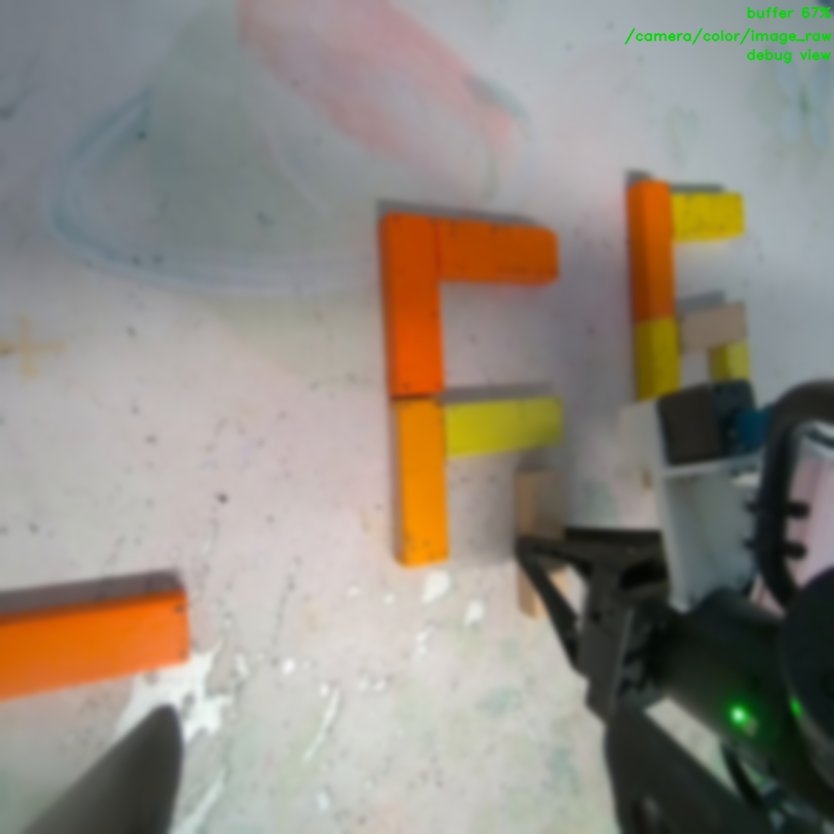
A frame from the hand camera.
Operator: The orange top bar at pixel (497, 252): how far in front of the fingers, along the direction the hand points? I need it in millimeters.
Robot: 228 mm
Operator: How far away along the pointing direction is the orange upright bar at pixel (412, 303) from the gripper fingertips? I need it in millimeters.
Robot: 194 mm
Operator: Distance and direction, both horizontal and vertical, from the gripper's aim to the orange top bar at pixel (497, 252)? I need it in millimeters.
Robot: 61 mm to the right, 60 mm up
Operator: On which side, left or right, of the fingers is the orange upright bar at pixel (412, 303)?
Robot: Right
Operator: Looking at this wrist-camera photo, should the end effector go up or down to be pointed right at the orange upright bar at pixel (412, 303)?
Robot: Up
